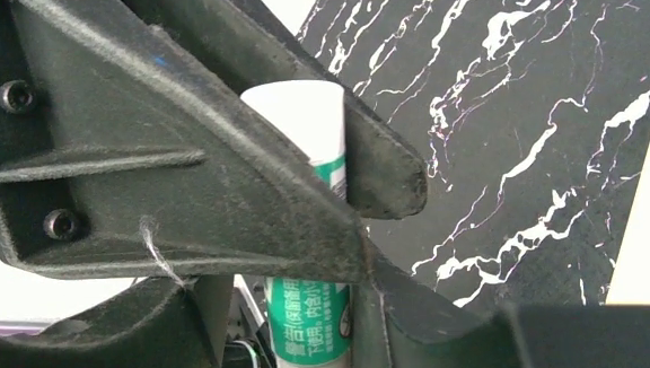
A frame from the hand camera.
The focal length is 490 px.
Question: Let me know the depth of the spot at (459,113).
Answer: I'd estimate 40.4 cm.

Question: Which object lies further away from the lens, the spot at (612,158) or the spot at (439,141)?
Answer: That's the spot at (439,141).

Question: Which would the camera see as farther away: the spot at (69,130) or the spot at (549,286)?
Answer: It's the spot at (549,286).

